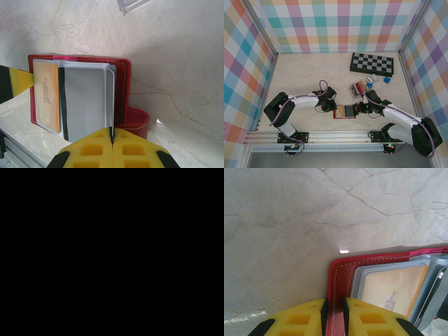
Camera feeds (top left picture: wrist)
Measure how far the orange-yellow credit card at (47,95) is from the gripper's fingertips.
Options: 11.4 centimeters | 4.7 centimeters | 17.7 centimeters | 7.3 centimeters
11.4 centimeters
